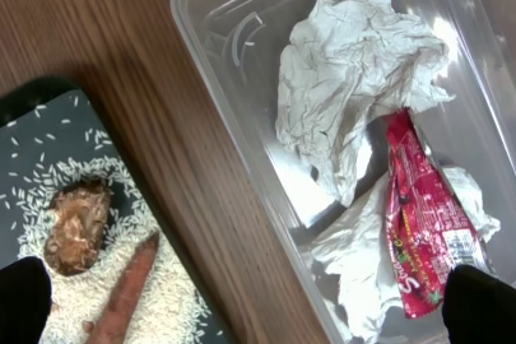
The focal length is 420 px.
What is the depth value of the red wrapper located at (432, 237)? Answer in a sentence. The camera is 27.2 cm from the red wrapper located at (432, 237).
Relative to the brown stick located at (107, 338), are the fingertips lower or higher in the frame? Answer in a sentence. The fingertips are higher in the frame.
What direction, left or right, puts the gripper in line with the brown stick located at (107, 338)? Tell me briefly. Left, that's it.
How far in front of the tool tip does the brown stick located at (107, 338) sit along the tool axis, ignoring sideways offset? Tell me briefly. Around 12.4 cm forward.
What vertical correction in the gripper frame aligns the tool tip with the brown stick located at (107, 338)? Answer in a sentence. The gripper's vertical error to the brown stick located at (107, 338), expressed in its own frame, is 18.1 cm down.
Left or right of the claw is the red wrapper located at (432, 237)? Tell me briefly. Should be right.
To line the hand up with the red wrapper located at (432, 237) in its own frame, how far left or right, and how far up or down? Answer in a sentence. In the gripper frame, pointing the fingers straight at the red wrapper located at (432, 237) calls for a shift of 12.2 cm right and 10.9 cm down.
